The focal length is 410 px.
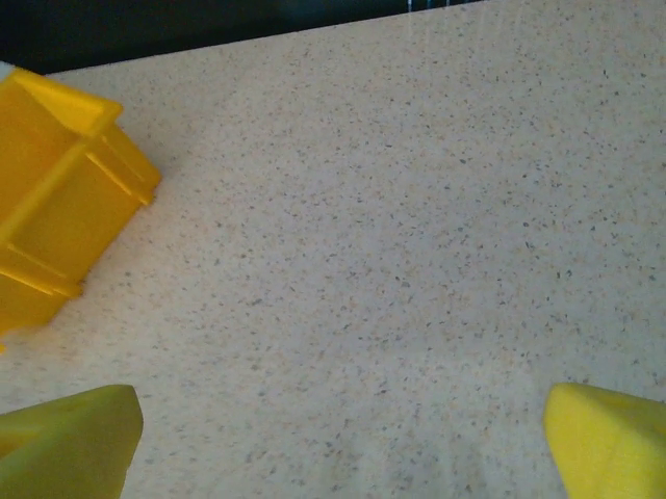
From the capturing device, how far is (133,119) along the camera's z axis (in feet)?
1.260

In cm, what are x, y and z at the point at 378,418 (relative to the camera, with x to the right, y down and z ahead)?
(2.5, 9.5, 23.4)

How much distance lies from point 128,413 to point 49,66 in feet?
1.684

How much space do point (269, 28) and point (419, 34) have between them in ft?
0.508

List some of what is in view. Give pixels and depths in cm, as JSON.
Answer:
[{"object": "yellow-orange bin", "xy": [57, 199], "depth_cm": 26.4}]

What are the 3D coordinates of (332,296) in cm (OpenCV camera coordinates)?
(-0.1, 2.9, 27.2)

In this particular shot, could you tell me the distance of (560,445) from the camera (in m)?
0.087

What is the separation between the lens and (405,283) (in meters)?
0.268

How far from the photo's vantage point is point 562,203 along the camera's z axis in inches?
10.79

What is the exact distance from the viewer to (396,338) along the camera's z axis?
9.95 inches

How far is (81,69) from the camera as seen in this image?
0.435 meters

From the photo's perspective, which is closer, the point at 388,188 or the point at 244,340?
the point at 244,340

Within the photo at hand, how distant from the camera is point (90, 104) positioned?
0.284 metres

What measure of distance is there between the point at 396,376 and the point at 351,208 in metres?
0.124

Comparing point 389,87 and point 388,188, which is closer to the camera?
point 388,188

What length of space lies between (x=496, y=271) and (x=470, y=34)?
22.9 cm

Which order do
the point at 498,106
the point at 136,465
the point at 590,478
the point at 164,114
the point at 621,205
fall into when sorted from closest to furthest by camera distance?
the point at 590,478 < the point at 136,465 < the point at 621,205 < the point at 498,106 < the point at 164,114

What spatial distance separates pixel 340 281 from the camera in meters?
0.276
